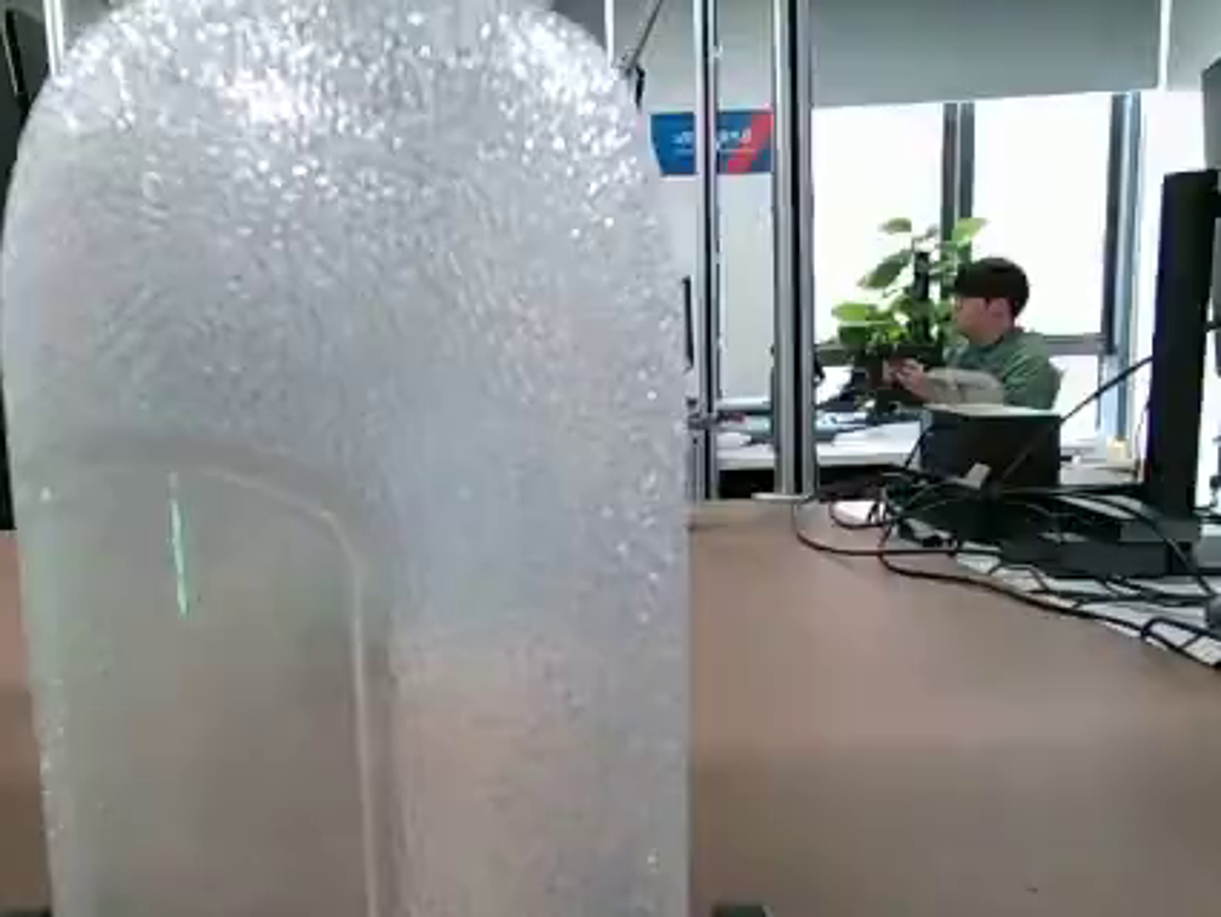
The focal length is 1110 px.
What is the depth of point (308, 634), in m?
0.12
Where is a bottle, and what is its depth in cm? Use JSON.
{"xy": [353, 557], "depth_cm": 11.8}
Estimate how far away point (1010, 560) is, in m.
0.93
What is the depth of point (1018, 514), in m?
1.01
